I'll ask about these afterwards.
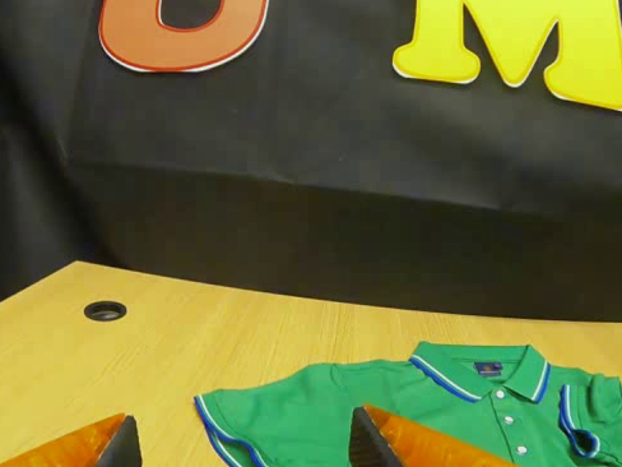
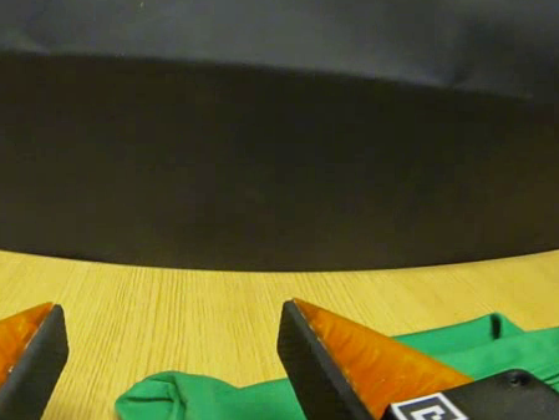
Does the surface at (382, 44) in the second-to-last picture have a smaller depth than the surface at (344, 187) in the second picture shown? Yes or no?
No
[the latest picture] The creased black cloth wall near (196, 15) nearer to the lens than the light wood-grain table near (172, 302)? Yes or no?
Yes
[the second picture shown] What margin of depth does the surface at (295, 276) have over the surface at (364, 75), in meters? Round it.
Approx. 0.09 m
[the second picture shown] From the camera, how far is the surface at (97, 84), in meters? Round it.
Approx. 0.20 m
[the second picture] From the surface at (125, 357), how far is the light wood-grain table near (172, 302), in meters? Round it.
Approx. 0.06 m
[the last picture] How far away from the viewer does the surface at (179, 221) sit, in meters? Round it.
Approx. 0.27 m
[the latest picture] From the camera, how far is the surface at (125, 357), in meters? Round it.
Approx. 0.21 m
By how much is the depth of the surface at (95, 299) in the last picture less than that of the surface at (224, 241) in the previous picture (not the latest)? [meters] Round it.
0.29 m
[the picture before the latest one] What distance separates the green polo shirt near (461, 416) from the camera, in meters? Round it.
Approx. 0.32 m
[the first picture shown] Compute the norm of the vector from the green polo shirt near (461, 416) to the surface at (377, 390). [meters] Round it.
Approx. 0.09 m
